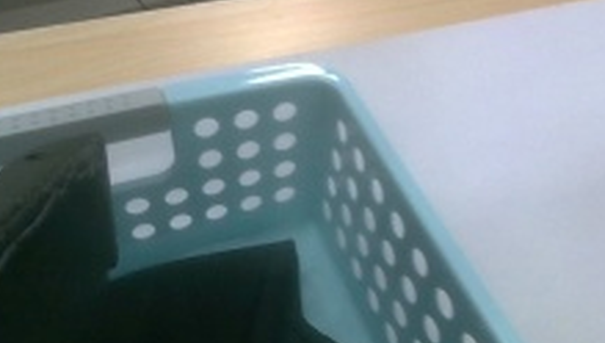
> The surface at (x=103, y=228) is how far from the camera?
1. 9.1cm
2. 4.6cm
1. 9.1cm
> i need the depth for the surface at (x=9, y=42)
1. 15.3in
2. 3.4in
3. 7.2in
1. 15.3in
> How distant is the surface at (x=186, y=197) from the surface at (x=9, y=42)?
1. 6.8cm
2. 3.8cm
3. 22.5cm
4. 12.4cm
3. 22.5cm
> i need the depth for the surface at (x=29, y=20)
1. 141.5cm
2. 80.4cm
1. 141.5cm
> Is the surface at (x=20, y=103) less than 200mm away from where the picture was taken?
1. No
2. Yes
1. No
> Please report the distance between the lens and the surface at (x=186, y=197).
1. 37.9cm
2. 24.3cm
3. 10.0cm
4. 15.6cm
2. 24.3cm
